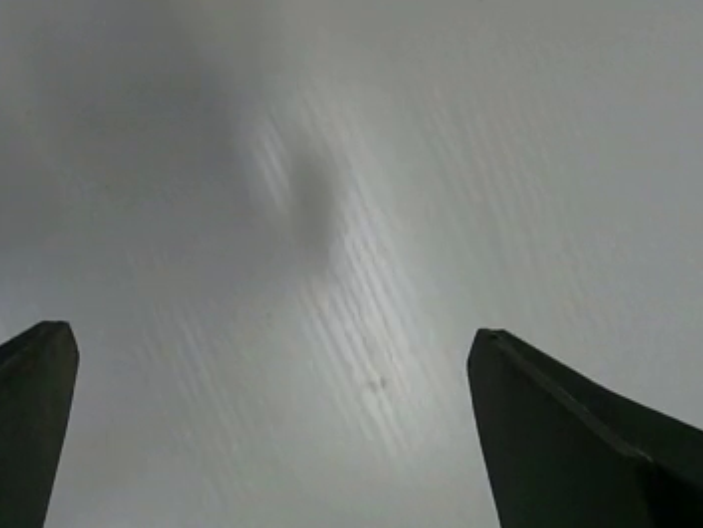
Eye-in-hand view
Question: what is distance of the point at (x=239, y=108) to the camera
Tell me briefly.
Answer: Approximately 29.0 centimeters.

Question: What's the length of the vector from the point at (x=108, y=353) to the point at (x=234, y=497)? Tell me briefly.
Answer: roughly 7.7 centimeters

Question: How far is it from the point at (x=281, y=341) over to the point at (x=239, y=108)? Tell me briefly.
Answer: Roughly 9.1 centimeters in a straight line.

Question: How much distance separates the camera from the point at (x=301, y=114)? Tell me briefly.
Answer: Roughly 29.4 centimeters.

